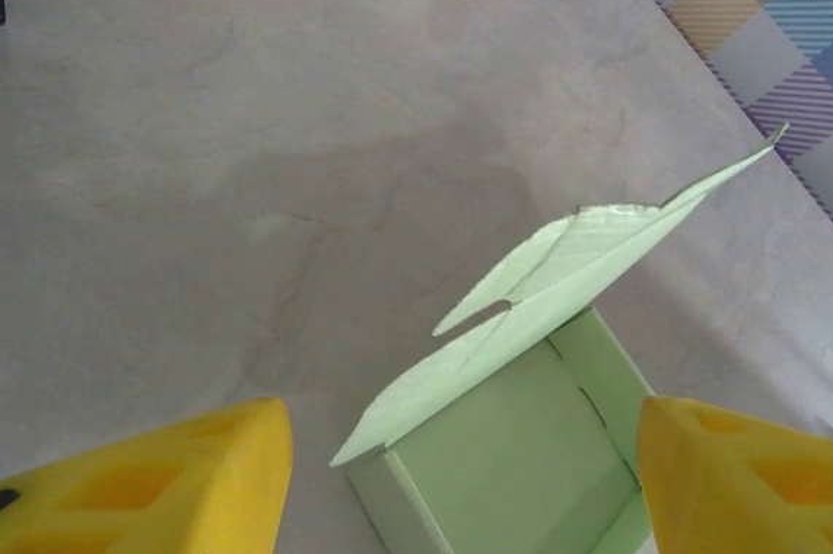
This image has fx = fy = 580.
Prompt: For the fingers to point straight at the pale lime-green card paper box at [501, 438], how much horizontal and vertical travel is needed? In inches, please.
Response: right: 0.8 in, down: 6.3 in

